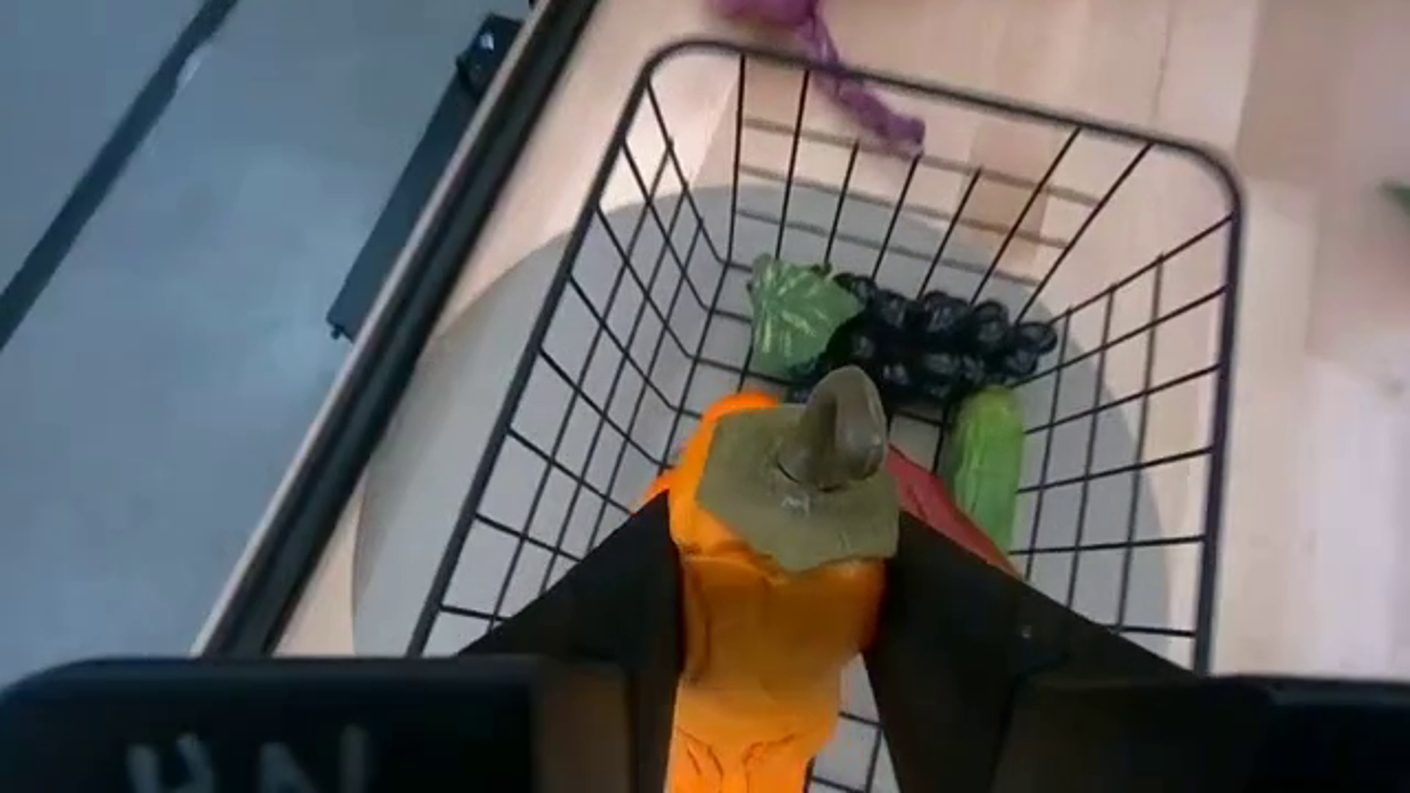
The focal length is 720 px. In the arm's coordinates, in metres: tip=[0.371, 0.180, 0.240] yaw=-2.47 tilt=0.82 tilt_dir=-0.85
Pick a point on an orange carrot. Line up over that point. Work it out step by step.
Orange carrot: at (761, 595)
Where the gripper would land: (776, 524)
Offset right in the picture: about -0.003 m
Offset up in the picture: about -0.015 m
Picture right, in the arm's axes = (cos(yaw), sin(yaw)) = (cos(-2.47), sin(-2.47)) = (-0.783, -0.622)
Picture up, in the arm's axes = (-sin(yaw), cos(yaw)) = (0.622, -0.783)
Move = offset right * picture right + offset up * picture up = -0.003 * (-0.783, -0.622) + (-0.015) * (0.622, -0.783) = (-0.007, 0.014) m
Goal = tip + move = (0.371, 0.180) + (-0.007, 0.014) = (0.364, 0.194) m
Length of the move = sqrt((-0.007)^2 + 0.014^2) = 0.016 m
Lined up already (within 0.02 m)? 0.016 < 0.02, so yes
